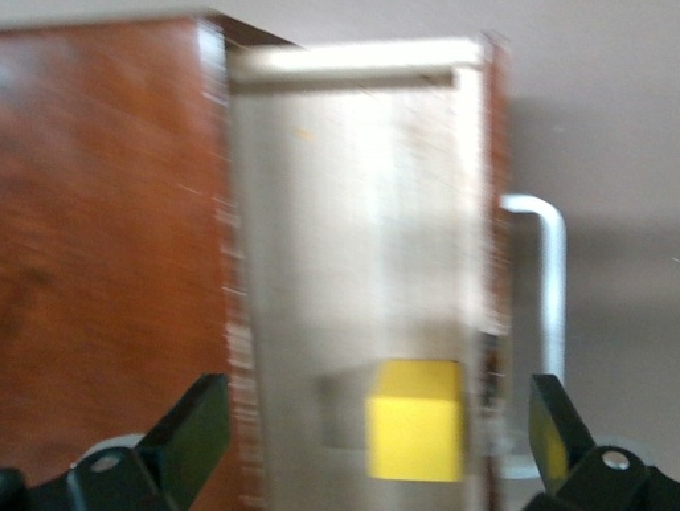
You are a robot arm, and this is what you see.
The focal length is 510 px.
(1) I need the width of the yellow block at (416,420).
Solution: approx. 2.0 inches
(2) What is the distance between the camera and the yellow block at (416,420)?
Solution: approx. 10.5 inches
